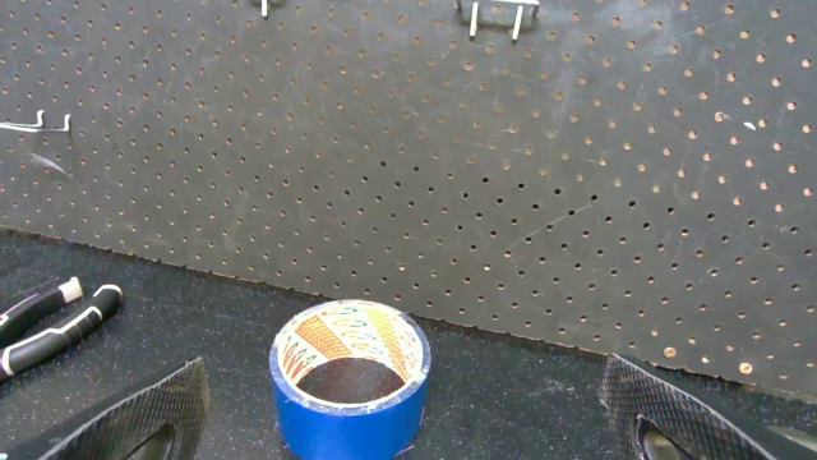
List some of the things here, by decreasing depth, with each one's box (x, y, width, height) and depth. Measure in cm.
1. black pegboard: [0, 0, 817, 392]; 29.1 cm
2. black handled pliers: [0, 277, 121, 105]; 27.6 cm
3. blue tape roll: [269, 300, 162, 160]; 21.4 cm

